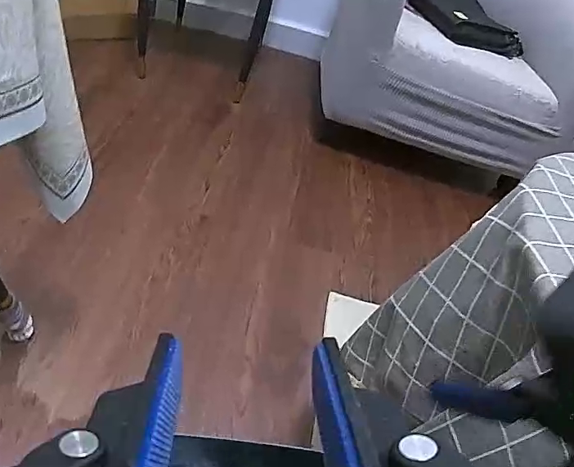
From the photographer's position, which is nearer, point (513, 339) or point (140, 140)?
point (513, 339)

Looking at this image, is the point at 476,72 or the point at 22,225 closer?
the point at 22,225

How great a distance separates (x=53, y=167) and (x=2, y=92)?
0.461 feet

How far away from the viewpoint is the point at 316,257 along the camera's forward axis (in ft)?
3.363

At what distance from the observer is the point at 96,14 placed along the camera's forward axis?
4.733 feet

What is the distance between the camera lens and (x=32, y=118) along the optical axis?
15.75 inches

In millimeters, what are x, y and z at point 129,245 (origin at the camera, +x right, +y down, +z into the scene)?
(-297, 24, 918)

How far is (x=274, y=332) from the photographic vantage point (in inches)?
34.09

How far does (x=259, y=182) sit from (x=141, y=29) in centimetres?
59.0

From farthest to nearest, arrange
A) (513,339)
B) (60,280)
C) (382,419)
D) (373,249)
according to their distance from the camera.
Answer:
1. (373,249)
2. (60,280)
3. (513,339)
4. (382,419)

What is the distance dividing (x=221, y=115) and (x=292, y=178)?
11.53 inches

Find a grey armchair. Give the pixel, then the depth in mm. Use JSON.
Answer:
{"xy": [455, 65], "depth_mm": 1100}

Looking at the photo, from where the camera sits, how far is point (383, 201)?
3.997 ft

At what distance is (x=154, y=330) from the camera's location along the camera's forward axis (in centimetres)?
80.2

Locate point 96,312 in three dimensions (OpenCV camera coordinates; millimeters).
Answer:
(-318, 135, 793)

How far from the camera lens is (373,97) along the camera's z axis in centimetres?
117.6

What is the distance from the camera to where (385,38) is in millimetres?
1074

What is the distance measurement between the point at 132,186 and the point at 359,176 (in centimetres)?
57.0
